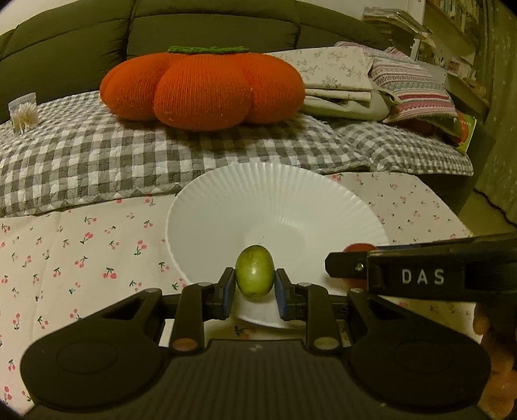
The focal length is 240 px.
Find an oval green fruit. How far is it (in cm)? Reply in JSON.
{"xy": [254, 266], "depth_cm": 14.2}
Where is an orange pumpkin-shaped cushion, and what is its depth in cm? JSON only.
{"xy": [200, 92], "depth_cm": 25.7}
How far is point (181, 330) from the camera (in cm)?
6.8
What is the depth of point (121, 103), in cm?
26.1
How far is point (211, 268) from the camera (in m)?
0.19
